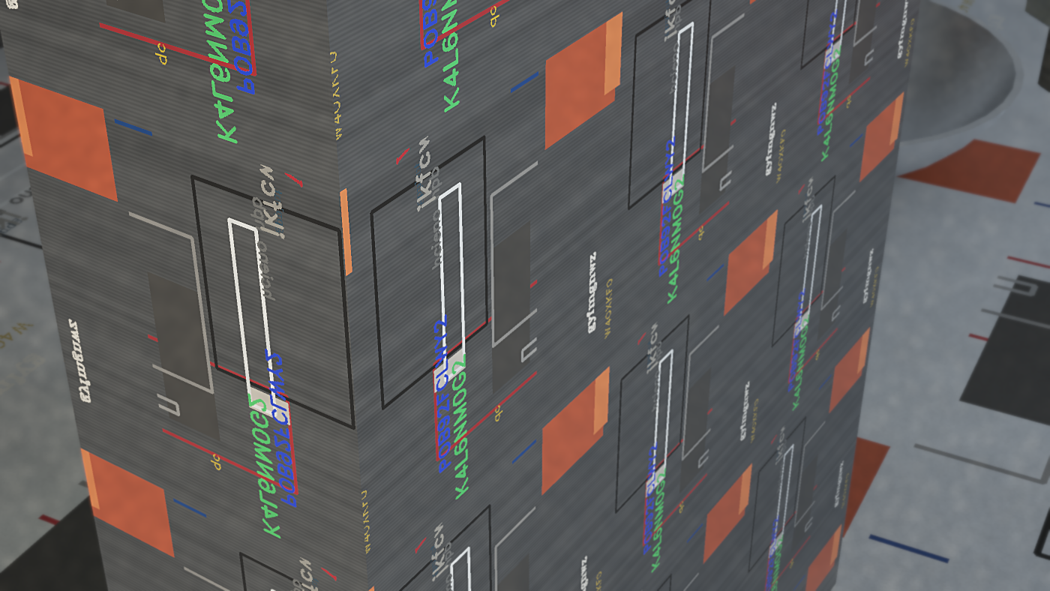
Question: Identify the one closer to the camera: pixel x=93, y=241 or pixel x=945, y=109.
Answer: Pixel x=93, y=241

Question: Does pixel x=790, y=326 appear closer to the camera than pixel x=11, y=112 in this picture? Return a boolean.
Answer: True

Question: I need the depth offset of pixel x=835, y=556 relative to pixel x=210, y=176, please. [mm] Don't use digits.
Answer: Two hundred twenty millimetres

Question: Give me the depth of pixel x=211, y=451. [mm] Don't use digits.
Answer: Two hundred seventeen millimetres

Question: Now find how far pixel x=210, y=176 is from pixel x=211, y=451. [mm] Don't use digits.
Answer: Forty-five millimetres

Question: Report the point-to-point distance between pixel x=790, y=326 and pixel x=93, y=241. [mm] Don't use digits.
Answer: One hundred sixty millimetres

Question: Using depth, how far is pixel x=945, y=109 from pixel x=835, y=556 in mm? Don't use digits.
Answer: Two hundred seventy-three millimetres

